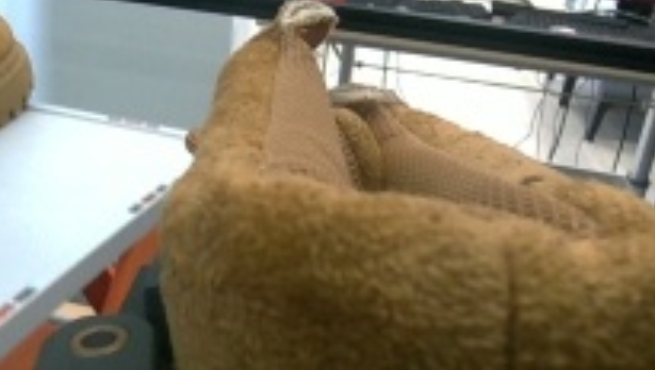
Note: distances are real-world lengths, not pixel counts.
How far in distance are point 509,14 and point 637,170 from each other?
0.495 meters

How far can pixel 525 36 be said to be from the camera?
1.024 metres

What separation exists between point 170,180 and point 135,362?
0.284 metres

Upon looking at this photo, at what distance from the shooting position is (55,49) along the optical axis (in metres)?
1.767

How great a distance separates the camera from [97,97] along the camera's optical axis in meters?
1.795

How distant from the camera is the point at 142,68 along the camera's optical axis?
175.0 cm

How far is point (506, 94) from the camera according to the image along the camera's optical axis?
1.828 metres

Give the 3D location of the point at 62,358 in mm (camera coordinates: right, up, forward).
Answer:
(-29, -19, 76)

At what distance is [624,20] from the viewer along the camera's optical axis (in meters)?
1.540

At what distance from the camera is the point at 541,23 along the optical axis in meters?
1.422

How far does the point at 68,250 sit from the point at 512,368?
25.1 cm

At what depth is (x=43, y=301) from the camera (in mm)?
247

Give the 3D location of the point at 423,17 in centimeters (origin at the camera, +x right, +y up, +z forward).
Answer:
(14.3, 25.2, 104.2)

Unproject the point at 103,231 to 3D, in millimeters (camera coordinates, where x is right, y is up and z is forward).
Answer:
(-95, -20, 295)

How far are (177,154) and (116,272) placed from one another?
0.091 m

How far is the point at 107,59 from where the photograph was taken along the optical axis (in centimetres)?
175.5
